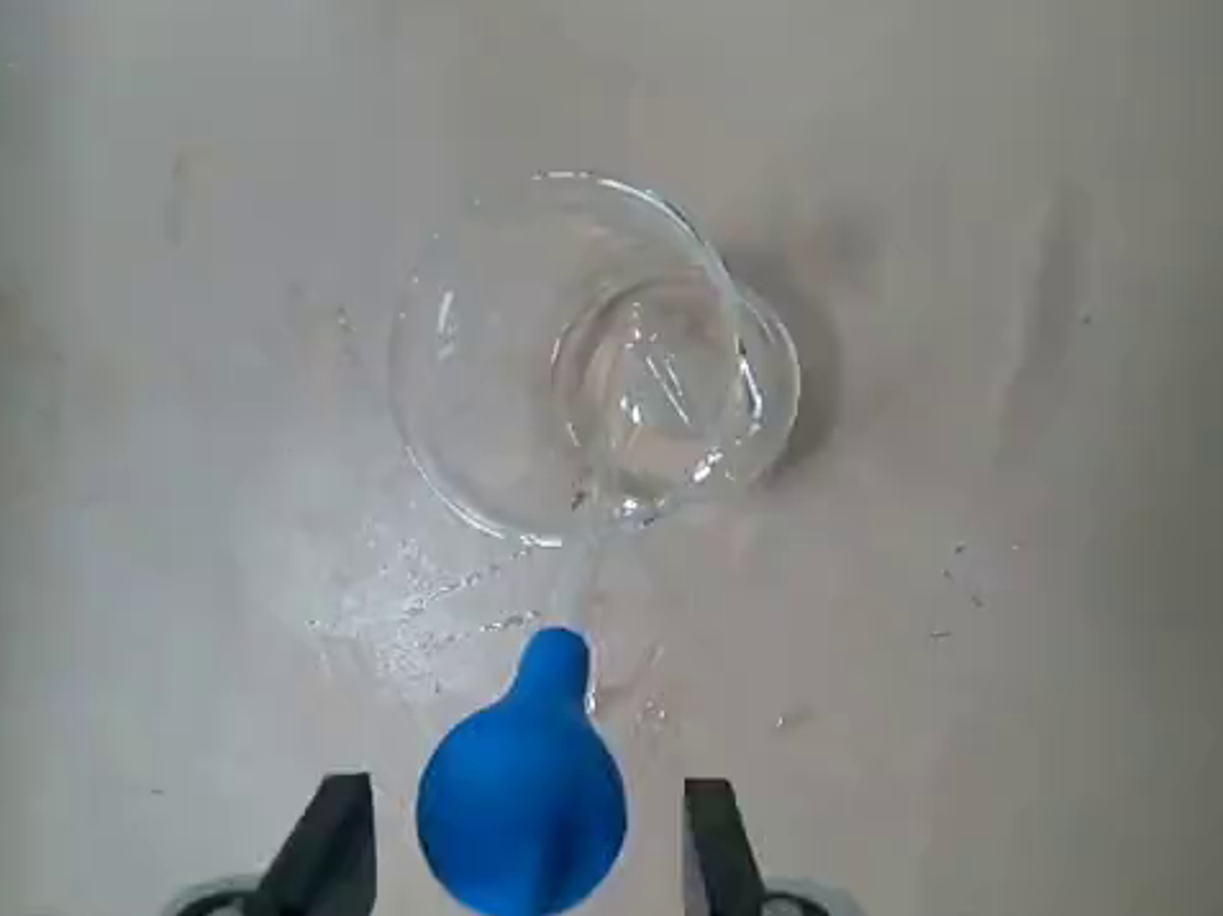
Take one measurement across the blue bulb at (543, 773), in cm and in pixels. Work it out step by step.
Actual size: about 3.1 cm
Opposite edges: (419, 806), (610, 756)
Size in pixels = sqrt((610 - 419)^2 + (806 - 756)^2) = 197 px
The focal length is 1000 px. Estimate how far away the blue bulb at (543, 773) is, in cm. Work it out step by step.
Depth = focal length * actual size / size in pixels = 1000 * 3.1 / 197 = 15.7 cm
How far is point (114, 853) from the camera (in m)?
0.440
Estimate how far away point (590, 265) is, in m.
0.363
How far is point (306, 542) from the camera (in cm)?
40.6
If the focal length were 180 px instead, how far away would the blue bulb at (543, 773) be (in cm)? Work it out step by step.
Depth = focal length * actual size / size in pixels = 180 * 3.1 / 197 = 2.8 cm
